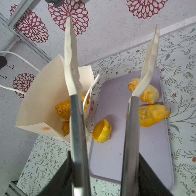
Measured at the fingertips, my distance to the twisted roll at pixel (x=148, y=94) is 11.2 inches.
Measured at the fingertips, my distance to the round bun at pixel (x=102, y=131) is 10.7 inches.
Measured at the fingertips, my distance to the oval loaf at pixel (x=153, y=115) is 10.2 inches.
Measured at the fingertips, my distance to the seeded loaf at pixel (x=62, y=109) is 13.0 inches.
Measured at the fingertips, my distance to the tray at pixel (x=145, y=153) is 10.6 inches.
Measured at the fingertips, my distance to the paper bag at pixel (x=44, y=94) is 12.7 inches.
